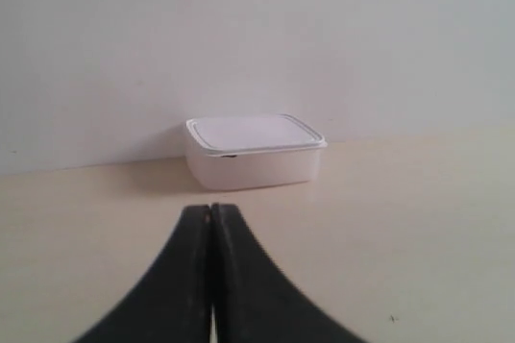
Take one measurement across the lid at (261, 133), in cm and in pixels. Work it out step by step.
Physical size ≈ 18.2 cm
Edge pixels: (194, 137), (316, 131)
Size in the image = √((316 - 194)² + (137 - 131)²) = 122 px
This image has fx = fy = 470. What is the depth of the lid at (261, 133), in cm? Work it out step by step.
Distance from the camera = focal length × physical size / size in the image = 470 × 18.2 / 122 = 70.1 cm
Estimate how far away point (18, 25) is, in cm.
59.6
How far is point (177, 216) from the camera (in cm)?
56.9
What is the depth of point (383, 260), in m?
0.500
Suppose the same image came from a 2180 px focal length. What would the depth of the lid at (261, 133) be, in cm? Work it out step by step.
Distance from the camera = focal length × physical size / size in the image = 2180 × 18.2 / 122 = 325.2 cm
